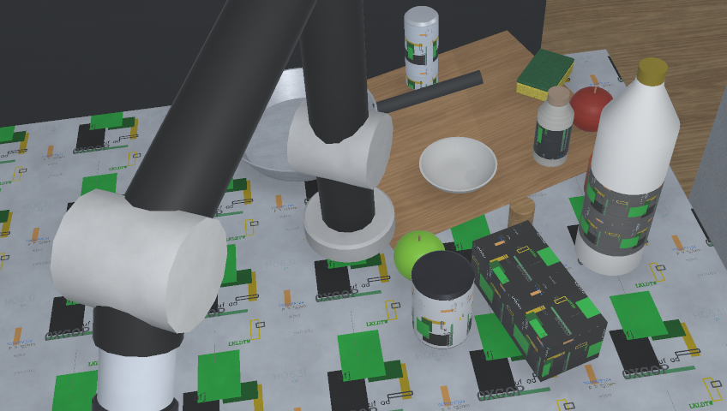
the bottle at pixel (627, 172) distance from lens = 97 centimeters
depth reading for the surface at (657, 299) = 107 centimeters
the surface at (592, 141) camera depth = 127 centimeters
